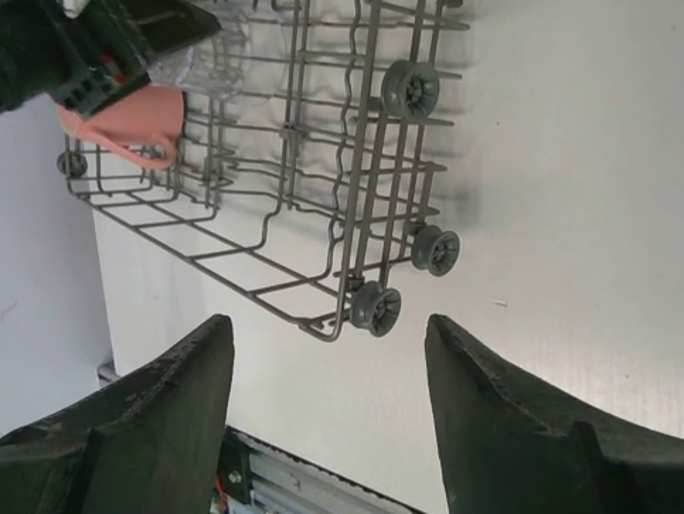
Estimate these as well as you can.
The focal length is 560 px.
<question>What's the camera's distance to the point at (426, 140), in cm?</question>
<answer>The point at (426, 140) lies at roughly 37.9 centimetres from the camera.</answer>
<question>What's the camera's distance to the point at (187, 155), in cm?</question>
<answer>The point at (187, 155) lies at roughly 59.2 centimetres from the camera.</answer>
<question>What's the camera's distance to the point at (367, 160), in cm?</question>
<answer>The point at (367, 160) lies at roughly 41.5 centimetres from the camera.</answer>
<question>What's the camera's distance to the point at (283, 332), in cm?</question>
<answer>The point at (283, 332) lies at roughly 52.8 centimetres from the camera.</answer>
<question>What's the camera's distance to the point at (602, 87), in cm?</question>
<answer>The point at (602, 87) lies at roughly 29.6 centimetres from the camera.</answer>
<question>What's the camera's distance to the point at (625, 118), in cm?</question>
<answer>The point at (625, 118) lies at roughly 29.2 centimetres from the camera.</answer>
